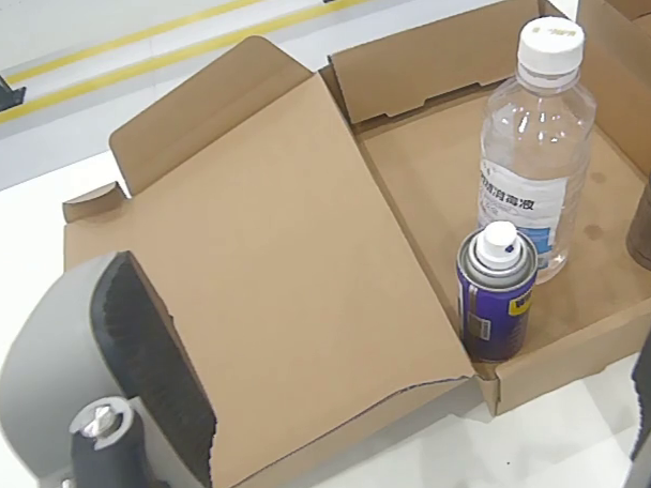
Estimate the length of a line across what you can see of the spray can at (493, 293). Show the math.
Physical size ≈ 3.9 cm
Endpoints: (458, 293), (531, 293)
Size in the image = 531 − 458 = 73 px
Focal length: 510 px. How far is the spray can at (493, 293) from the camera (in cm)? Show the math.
Distance = focal length × physical size ÷ size in the image = 510 × 3.9 ÷ 73 = 27.2 cm
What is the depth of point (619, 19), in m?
0.446
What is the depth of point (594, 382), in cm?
33.0
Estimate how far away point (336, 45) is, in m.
2.025
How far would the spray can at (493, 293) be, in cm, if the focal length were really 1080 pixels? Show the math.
Distance = focal length × physical size ÷ size in the image = 1080 × 3.9 ÷ 73 = 57.7 cm
